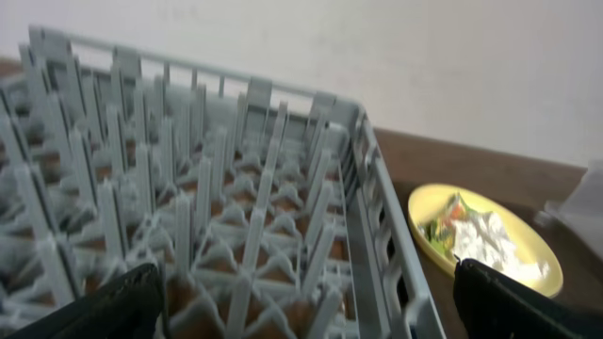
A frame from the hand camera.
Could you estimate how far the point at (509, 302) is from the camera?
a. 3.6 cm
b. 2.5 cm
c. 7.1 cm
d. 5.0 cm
c. 7.1 cm
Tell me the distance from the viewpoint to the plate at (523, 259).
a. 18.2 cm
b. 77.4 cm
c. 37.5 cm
c. 37.5 cm
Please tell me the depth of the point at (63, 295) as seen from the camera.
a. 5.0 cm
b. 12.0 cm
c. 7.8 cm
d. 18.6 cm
d. 18.6 cm
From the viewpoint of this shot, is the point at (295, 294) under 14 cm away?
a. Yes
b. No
b. No
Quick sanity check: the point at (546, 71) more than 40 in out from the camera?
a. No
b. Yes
a. No
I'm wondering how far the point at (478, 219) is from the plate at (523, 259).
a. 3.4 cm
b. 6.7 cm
b. 6.7 cm
